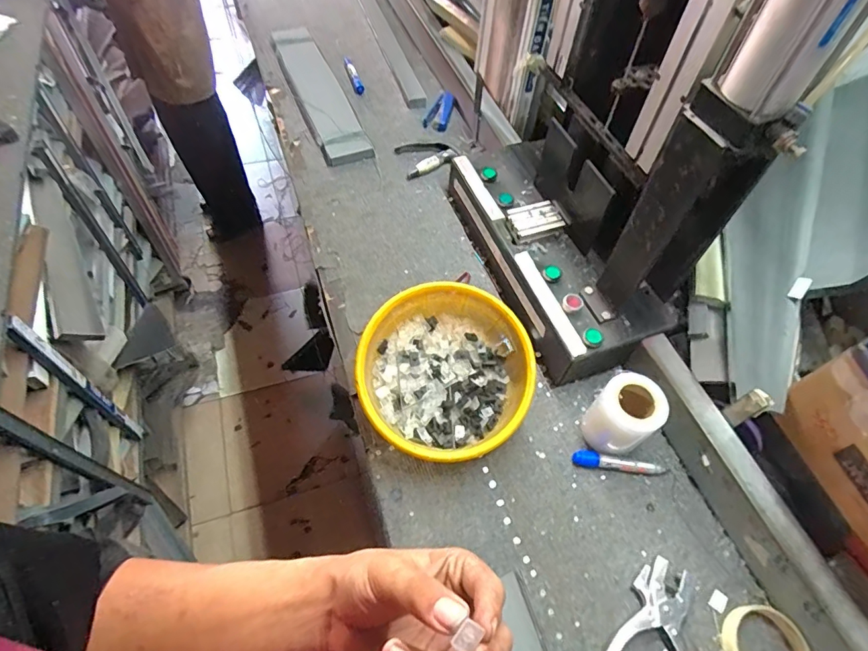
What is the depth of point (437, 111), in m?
1.04
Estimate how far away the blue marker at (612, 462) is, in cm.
65.0
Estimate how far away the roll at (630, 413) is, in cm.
63.4
